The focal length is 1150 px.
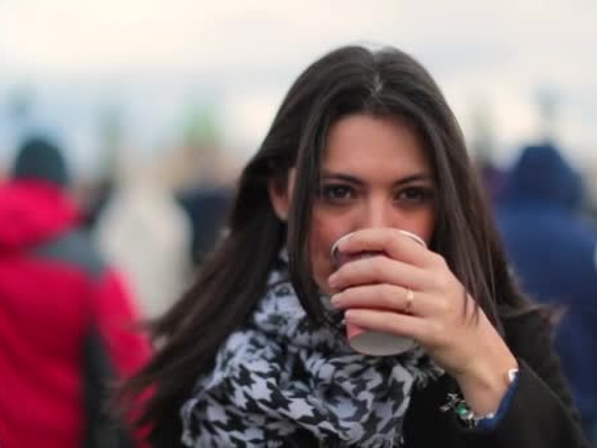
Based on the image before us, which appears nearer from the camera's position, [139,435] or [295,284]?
[295,284]

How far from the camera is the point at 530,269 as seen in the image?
4430 mm

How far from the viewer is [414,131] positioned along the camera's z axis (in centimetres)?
197

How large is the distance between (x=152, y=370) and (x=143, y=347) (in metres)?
1.96

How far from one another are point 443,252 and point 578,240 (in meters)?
2.56

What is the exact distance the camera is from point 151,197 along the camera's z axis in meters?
8.69

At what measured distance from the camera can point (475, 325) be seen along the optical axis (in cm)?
174

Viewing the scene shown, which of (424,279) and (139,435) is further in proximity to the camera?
(139,435)

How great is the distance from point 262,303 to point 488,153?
1393cm

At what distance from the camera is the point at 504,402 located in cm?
178

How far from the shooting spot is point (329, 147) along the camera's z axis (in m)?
1.99

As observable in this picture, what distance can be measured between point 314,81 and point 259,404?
1.93ft

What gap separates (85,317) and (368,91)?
2421 millimetres

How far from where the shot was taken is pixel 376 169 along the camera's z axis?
6.33 feet

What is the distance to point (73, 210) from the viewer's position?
16.1 ft

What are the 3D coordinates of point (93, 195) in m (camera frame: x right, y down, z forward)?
(-2.38, -0.33, 13.31)

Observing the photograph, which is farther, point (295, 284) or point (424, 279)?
point (295, 284)

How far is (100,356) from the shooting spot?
13.5ft

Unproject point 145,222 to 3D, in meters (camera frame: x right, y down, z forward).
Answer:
(-1.08, -0.01, 8.15)

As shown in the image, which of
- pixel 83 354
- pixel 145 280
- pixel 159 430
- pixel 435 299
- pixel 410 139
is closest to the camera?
pixel 435 299

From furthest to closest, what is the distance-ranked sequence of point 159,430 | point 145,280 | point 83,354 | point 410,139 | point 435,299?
1. point 145,280
2. point 83,354
3. point 159,430
4. point 410,139
5. point 435,299

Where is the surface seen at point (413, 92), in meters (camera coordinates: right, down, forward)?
(0.20, -0.23, 2.00)

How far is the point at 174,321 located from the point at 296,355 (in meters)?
0.46
